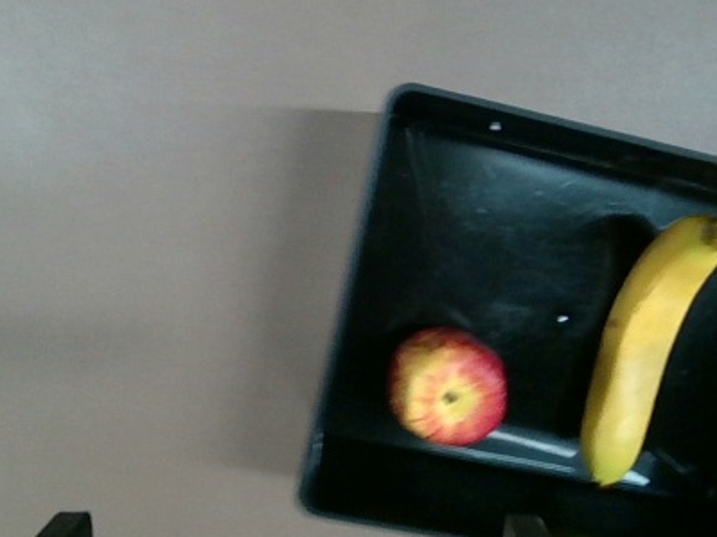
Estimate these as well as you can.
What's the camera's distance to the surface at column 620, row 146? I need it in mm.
386 mm
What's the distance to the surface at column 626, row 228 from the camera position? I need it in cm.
47 cm
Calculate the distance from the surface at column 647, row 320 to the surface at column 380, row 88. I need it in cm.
22 cm
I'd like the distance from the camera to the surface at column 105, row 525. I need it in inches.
19 in
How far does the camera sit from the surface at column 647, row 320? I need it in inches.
17 in
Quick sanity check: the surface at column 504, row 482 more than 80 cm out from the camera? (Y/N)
N
